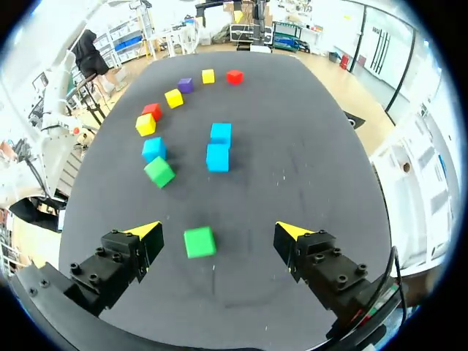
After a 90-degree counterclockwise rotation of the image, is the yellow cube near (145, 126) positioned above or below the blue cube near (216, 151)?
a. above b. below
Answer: b. below
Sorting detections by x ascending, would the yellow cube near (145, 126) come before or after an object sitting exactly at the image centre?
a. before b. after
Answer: a. before
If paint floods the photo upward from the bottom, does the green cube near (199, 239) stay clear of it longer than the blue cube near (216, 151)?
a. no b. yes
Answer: a. no
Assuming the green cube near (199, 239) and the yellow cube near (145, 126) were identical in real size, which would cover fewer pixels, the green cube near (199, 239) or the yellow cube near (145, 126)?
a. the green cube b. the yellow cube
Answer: b. the yellow cube
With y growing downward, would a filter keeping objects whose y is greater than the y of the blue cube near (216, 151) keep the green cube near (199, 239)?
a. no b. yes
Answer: b. yes
